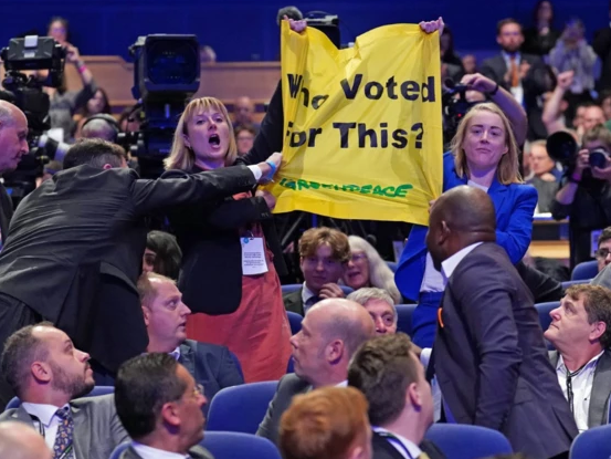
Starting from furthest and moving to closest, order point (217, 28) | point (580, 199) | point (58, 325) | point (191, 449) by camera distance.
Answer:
point (217, 28) > point (580, 199) > point (58, 325) > point (191, 449)

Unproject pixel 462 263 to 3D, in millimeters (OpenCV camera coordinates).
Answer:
(479, 105, 7436)

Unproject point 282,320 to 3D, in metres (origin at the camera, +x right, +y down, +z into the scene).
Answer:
(-0.10, 0.37, 10.06)

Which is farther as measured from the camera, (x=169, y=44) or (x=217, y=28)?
(x=217, y=28)

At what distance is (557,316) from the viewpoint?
9443 mm

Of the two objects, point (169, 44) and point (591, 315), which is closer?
point (591, 315)

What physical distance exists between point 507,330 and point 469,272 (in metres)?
0.24

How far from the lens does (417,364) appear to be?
250 inches

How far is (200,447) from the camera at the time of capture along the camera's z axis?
272 inches

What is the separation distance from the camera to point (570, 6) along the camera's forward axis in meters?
24.0

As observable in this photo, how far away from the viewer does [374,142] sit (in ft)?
34.1

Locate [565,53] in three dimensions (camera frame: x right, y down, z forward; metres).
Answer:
(2.32, -1.57, 21.79)

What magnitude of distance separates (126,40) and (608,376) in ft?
48.7

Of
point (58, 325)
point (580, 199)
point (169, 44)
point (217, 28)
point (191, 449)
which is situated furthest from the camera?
point (217, 28)

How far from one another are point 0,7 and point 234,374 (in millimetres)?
14795

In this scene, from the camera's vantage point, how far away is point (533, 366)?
24.7 feet

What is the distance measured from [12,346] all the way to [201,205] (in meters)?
1.74

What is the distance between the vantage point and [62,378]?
7.75 meters

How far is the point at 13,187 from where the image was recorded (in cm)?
1266

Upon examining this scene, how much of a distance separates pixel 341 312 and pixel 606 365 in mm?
1968

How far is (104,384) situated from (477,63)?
1467 cm

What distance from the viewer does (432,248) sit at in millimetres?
7634

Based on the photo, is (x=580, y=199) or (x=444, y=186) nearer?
(x=444, y=186)
